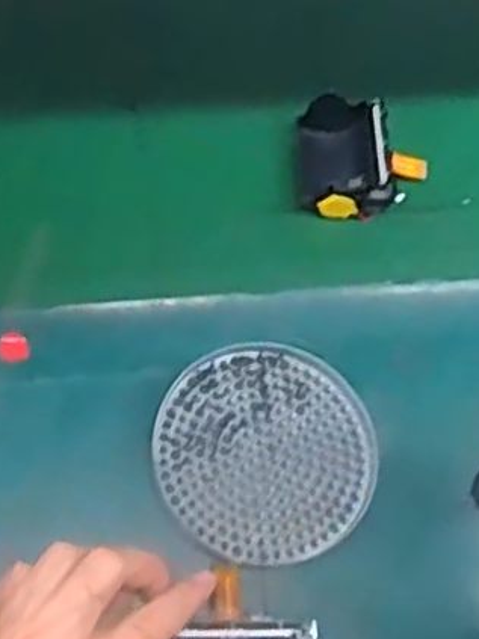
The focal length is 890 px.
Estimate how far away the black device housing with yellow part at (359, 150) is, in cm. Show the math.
Endpoints: (294, 167), (428, 167)
Physical size ≈ 8.1 cm
Apparent size = 428 − 294 = 134 px
Distance from the camera = focal length × physical size / apparent size = 890 × 8.1 / 134 = 53.8 cm
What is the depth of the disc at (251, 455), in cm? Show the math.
Endpoints: (150, 455), (378, 455)
Physical size ≈ 12.0 cm
Apparent size = 378 − 150 = 228 px
Distance from the camera = focal length × physical size / apparent size = 890 × 12.0 / 228 = 46.8 cm
